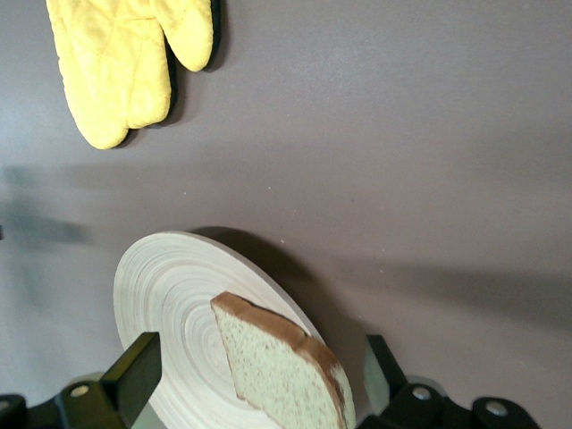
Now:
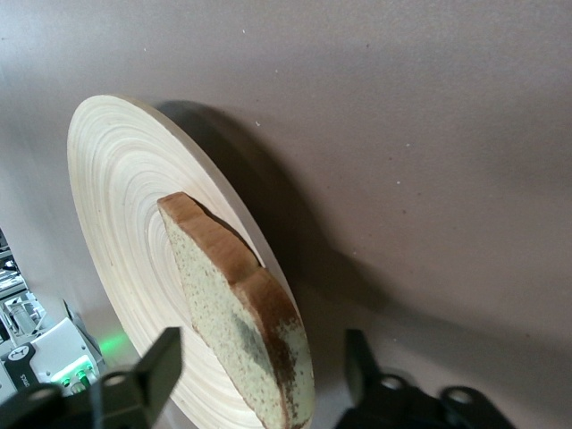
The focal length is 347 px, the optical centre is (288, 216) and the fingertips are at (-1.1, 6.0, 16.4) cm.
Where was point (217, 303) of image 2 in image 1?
[276, 367]
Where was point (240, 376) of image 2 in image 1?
[296, 419]
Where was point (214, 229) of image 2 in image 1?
[266, 315]
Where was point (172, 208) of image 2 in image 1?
[227, 305]
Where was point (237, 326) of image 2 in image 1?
[298, 378]
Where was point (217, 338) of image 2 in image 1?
[271, 396]
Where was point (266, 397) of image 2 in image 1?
[324, 423]
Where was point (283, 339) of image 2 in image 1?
[335, 377]
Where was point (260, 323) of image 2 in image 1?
[321, 369]
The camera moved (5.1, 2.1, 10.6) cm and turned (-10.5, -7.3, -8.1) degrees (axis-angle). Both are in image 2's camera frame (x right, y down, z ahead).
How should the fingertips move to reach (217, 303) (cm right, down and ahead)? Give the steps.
Same point in image 1: (276, 367)
Lens distortion: small
With the camera's turn undone = (276, 367) rotated by (10.5, 7.3, 8.1) degrees = (304, 296)
Disparity in x = 304 - 217 = 87 px
Pixels from centre = 304 - 288 = 16 px
Depth = (focal length × move right - pixels from centre × move ahead) / disparity = (347 × 5.1 - 16 × 10.6) / 87 = (1769.7 - 169.6) / 87 = 1600.1 / 87 = 18.4 cm
Right of the camera = (x - centre x) × depth / focal length = (217 - 288) × 18.4 / 347 = -3.8 cm
Down from the camera = (y - centre y) × depth / focal length = (303 - 216) × 18.4 / 347 = 4.6 cm
Offset = (right, down, depth) - fingertips = (-3.8, 4.6, 18.4) - (-1.1, 6.0, 16.4) = (-2.7, -1.4, 2.0) cm
Between the fingers? no
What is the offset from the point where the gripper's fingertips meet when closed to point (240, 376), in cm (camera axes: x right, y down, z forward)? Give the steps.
Same point in image 1: (296, 419)
Lens distortion: small
With the camera's turn undone = (296, 419) rotated by (10.5, 7.3, 8.1) degrees = (316, 344)
Disparity in x = 316 - 240 = 76 px
Pixels from centre = 316 - 288 = 28 px
Depth = (focal length × move right - pixels from centre × move ahead) / disparity = (347 × 5.1 - 28 × 10.6) / 76 = (1769.7 - 296.8) / 76 = 1472.9 / 76 = 19.4 cm
Right of the camera = (x - centre x) × depth / focal length = (240 - 288) × 19.4 / 347 = -2.7 cm
Down from the camera = (y - centre y) × depth / focal length = (376 - 216) × 19.4 / 347 = 8.9 cm
Offset = (right, down, depth) - fingertips = (-2.7, 8.9, 19.4) - (-1.1, 6.0, 16.4) = (-1.6, 2.9, 3.0) cm
Between the fingers? no
